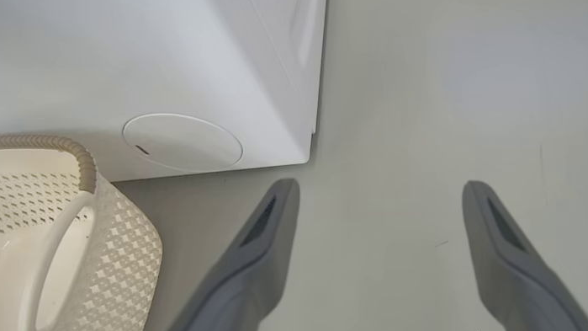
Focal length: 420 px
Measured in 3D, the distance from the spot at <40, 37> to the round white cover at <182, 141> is 14.6 centimeters.
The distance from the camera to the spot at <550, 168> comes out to 35.9 centimeters.
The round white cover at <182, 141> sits 41.5 centimeters from the camera.
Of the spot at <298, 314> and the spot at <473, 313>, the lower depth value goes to the spot at <473, 313>.
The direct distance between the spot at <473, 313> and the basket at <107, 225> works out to 30.6 centimeters.
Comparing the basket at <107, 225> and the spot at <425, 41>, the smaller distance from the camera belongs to the basket at <107, 225>.
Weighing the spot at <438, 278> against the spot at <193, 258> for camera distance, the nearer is the spot at <438, 278>.
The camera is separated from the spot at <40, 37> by 30.5 centimeters.
